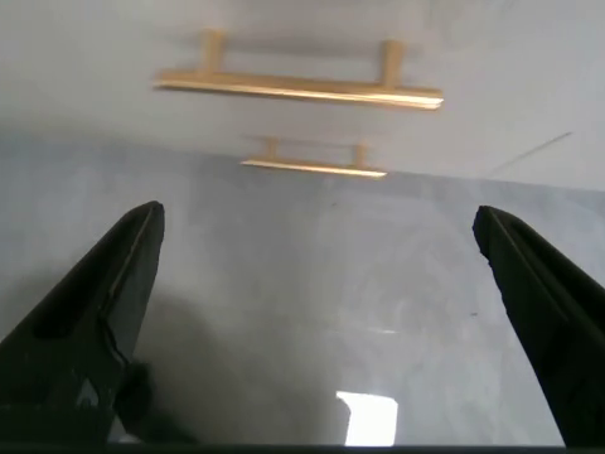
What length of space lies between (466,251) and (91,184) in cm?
58.7

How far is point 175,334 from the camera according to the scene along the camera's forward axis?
25.88 inches

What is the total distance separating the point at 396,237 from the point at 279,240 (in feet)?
0.58

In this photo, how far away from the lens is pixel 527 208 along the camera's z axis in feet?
2.05

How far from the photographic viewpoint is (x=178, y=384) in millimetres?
669

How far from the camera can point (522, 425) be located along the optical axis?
0.63m

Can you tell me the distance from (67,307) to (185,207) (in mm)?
557

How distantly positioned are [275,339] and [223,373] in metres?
0.10

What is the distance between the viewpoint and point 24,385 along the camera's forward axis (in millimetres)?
74

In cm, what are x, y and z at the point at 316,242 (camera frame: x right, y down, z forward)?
(2.2, 2.4, 63.4)

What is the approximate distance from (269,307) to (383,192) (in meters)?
0.25

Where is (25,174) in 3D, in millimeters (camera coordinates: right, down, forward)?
(-444, -84, 647)

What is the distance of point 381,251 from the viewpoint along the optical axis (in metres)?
0.63

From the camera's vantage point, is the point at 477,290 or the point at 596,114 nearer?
the point at 596,114

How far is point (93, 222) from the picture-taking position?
2.069 ft

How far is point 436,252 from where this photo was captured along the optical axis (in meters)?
0.63

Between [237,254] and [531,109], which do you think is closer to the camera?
[531,109]

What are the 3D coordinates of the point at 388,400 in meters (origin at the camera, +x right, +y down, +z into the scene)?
(0.134, 0.269, 0.642)

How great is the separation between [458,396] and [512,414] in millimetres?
84

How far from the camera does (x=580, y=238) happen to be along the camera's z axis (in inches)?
24.36

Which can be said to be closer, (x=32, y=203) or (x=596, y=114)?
(x=596, y=114)
